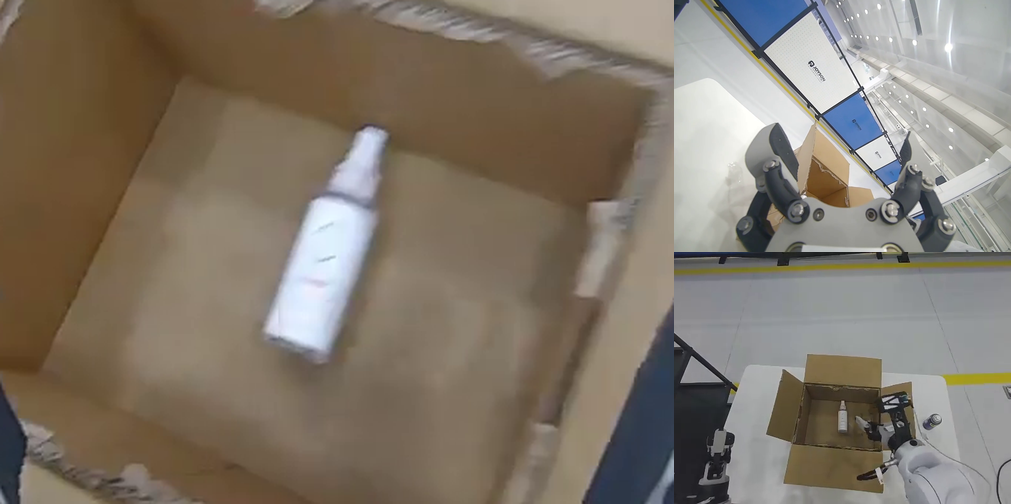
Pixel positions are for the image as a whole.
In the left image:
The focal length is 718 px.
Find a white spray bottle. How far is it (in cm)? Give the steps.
Position in the image: (328, 249)
Edge pixels: (293, 350), (373, 129)
Span in pixels = √((373 − 293)² + (350 − 129)²) = 235 px
Real span ≈ 13.8 cm
Distance = focal length × real span ÷ span in pixels = 718 × 13.8 ÷ 235 = 42.2 cm
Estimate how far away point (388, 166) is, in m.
0.442
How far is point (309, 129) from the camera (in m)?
0.454
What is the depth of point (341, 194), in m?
0.419
